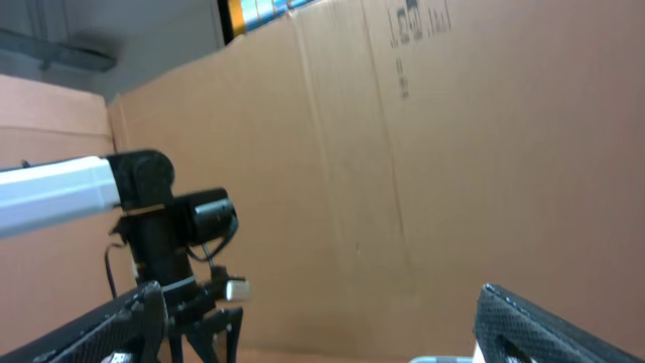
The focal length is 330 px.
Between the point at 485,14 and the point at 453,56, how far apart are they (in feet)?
0.273

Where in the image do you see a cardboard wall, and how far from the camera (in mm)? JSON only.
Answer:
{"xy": [404, 151], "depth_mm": 637}

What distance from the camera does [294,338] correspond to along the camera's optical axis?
0.779 meters

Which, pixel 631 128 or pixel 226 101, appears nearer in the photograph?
pixel 631 128

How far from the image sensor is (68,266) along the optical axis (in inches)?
35.17

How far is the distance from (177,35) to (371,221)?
2.995 m

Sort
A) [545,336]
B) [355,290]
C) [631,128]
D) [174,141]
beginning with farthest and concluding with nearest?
[174,141] → [355,290] → [631,128] → [545,336]

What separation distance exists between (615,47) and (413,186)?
0.370 metres

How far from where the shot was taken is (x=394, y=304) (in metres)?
0.669

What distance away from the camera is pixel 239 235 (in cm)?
82.1

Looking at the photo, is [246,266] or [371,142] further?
[246,266]

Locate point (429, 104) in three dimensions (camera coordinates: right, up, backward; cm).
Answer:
(20.6, 14.1, -61.0)

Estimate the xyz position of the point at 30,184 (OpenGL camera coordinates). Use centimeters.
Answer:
(-26.6, -0.4, -29.8)

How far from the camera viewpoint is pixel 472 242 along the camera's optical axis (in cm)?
60.0

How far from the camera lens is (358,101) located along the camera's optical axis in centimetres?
66.7

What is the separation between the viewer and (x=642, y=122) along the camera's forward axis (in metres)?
0.489

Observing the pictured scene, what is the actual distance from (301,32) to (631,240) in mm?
697

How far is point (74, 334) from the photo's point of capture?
0.208 ft
